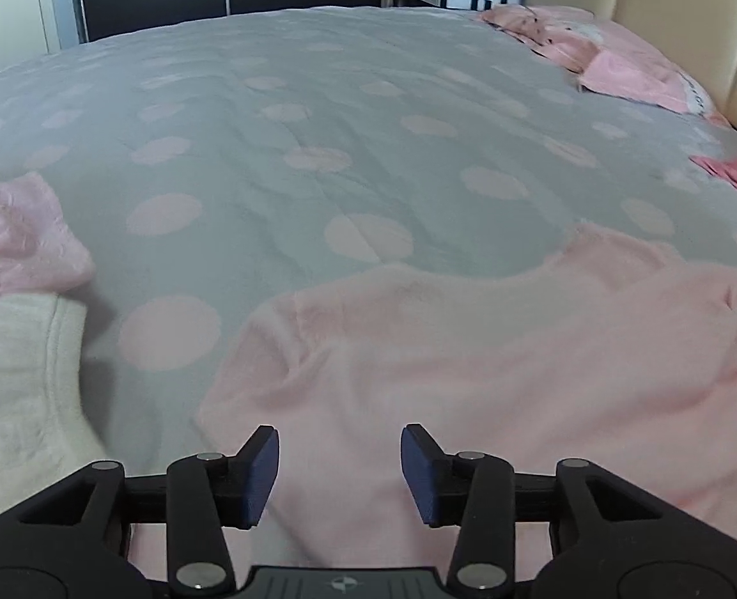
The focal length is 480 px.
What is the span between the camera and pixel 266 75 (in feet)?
2.33

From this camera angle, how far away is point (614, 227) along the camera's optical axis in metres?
0.45

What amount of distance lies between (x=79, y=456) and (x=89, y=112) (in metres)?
0.62

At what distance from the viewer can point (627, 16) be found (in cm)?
108.7

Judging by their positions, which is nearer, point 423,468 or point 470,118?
point 423,468

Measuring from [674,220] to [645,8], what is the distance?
3.320ft

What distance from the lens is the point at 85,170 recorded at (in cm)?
46.6

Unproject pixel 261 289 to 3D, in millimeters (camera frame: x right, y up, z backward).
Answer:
(-77, 8, -337)

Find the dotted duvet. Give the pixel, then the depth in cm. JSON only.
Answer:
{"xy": [277, 107], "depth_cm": 60.1}

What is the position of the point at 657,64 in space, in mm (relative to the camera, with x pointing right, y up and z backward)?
(718, 587, -918)

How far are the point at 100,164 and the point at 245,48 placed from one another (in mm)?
521

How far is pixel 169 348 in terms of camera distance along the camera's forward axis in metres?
0.29

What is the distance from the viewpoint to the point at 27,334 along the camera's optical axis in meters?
0.20

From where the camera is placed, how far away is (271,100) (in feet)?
2.05

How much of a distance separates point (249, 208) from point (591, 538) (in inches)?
15.56

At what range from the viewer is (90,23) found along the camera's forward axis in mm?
1677

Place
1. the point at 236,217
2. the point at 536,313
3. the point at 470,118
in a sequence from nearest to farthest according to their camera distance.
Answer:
the point at 536,313 → the point at 236,217 → the point at 470,118

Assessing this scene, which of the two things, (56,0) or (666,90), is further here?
(56,0)
